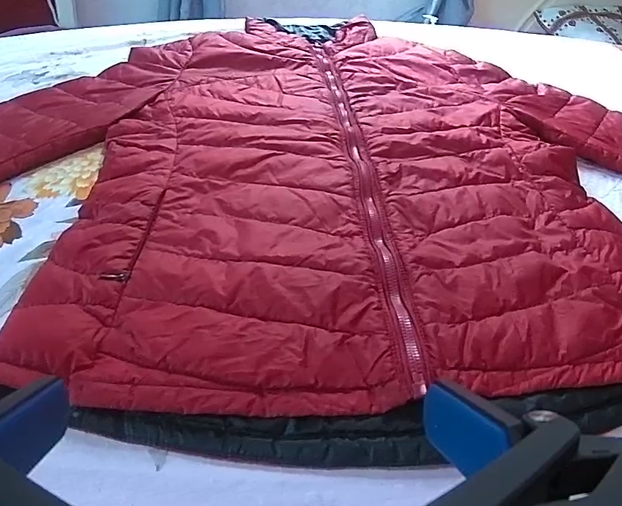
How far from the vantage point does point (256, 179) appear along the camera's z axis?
433mm

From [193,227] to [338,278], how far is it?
11.4 cm

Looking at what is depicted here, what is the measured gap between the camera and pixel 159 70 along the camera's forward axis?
23.75 inches

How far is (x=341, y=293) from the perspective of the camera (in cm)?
32.7

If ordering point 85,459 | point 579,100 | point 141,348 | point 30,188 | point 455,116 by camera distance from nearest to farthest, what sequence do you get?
1. point 85,459
2. point 141,348
3. point 30,188
4. point 455,116
5. point 579,100

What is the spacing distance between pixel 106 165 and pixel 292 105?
0.21m

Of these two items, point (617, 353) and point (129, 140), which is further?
point (129, 140)

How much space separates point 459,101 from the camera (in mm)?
594

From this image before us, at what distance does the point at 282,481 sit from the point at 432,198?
258 mm

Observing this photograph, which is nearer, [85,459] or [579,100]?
[85,459]

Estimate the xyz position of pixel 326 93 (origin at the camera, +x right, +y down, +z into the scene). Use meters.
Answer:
(0.018, -0.174, 0.586)

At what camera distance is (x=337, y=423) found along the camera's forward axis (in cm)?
26.8

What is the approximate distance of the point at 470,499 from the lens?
0.07 m

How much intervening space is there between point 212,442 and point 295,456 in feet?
0.14

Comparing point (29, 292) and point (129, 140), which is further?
point (129, 140)

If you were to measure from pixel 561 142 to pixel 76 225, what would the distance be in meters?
0.49

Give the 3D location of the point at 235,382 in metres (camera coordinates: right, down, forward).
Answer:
(-0.038, 0.066, 0.276)

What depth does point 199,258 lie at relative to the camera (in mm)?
352

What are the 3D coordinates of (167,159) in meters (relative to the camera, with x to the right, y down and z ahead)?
(-0.120, -0.080, 0.451)

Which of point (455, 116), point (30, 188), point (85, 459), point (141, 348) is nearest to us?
point (85, 459)

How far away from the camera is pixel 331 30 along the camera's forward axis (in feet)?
2.51

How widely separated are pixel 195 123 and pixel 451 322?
0.31 m

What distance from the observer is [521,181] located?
18.44 inches
